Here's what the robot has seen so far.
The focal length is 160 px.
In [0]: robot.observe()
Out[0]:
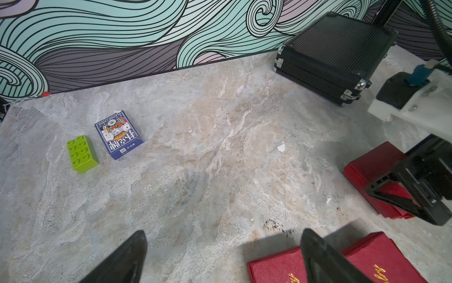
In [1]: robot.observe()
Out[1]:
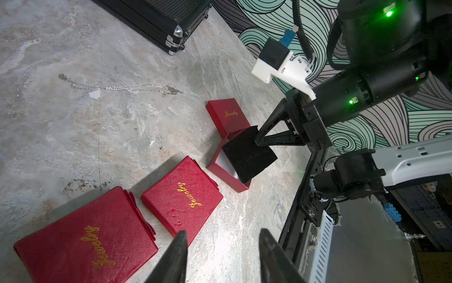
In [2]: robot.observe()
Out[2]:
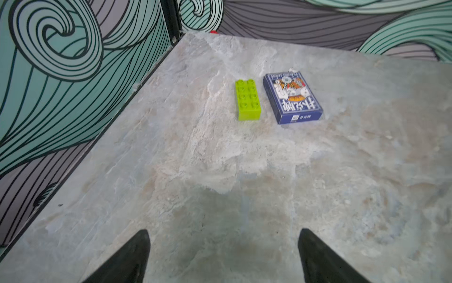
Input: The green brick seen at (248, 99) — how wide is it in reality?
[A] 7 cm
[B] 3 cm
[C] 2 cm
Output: [B] 3 cm
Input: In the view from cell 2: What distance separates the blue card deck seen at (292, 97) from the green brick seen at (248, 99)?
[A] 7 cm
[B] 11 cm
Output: [A] 7 cm
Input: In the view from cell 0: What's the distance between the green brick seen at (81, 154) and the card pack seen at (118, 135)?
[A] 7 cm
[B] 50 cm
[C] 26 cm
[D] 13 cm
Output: [A] 7 cm
